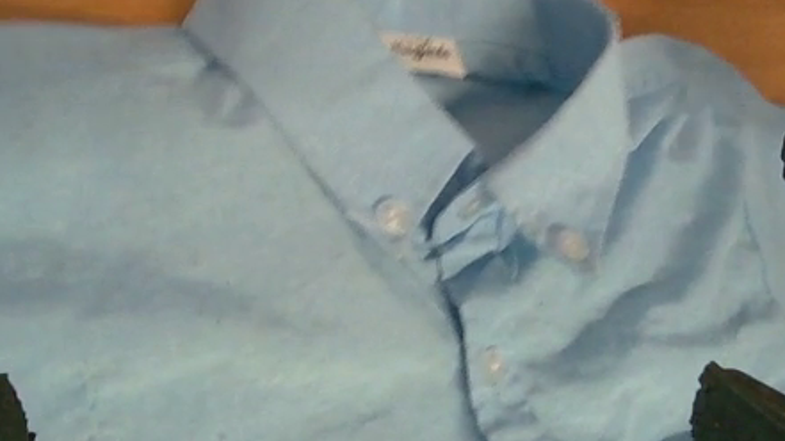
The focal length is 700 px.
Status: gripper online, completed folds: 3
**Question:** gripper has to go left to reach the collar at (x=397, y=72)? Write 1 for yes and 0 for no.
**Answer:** 0

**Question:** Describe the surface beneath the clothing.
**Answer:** An orange-brown, wood-like surface.

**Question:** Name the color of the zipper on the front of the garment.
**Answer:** No zipper; it has buttons.

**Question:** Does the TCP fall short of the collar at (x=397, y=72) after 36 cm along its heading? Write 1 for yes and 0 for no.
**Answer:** 0

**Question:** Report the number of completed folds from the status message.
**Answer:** 3 folds

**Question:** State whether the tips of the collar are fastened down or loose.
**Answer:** The collar tips are buttoned down.

